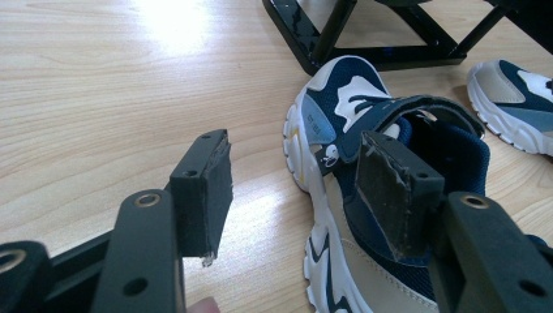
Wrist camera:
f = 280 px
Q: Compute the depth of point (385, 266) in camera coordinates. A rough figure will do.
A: 5in or so.
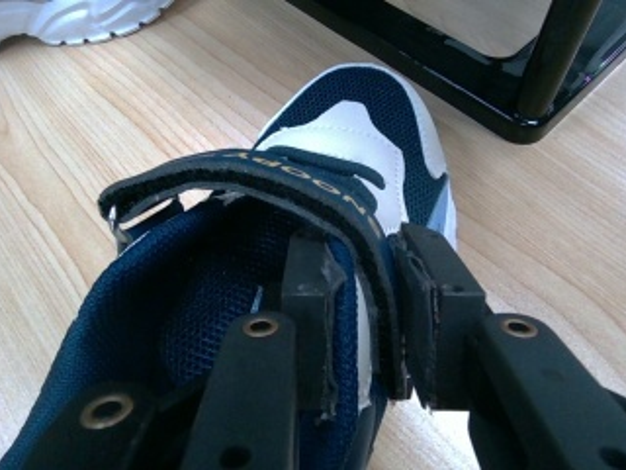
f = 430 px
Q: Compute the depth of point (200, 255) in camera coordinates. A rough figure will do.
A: 4in or so.
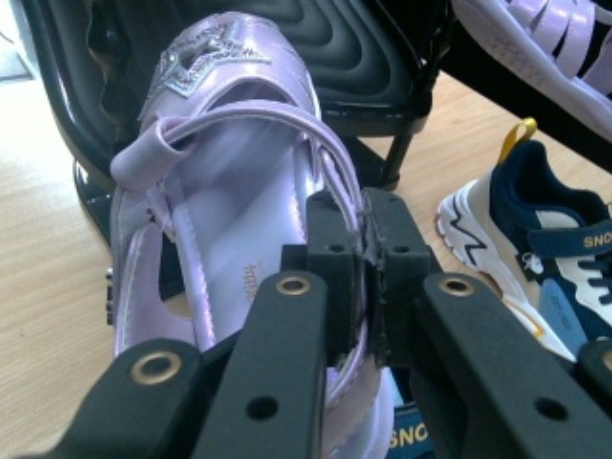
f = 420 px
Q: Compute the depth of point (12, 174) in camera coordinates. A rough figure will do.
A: 14in or so.
